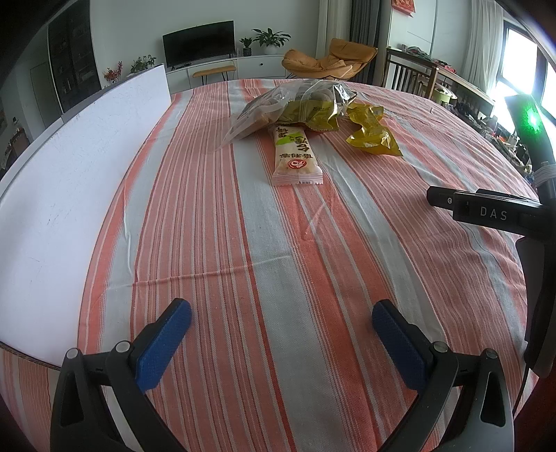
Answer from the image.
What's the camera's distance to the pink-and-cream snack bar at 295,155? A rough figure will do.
The camera is 171 mm from the pink-and-cream snack bar at 295,155.
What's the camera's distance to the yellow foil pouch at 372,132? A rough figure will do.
The camera is 200 mm from the yellow foil pouch at 372,132.
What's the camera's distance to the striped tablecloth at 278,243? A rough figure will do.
The camera is 134 mm from the striped tablecloth at 278,243.
